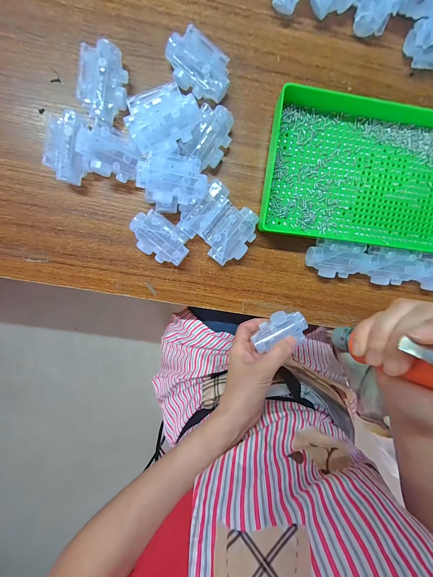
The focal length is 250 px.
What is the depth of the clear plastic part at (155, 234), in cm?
28.8
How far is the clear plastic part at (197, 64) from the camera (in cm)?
26.2
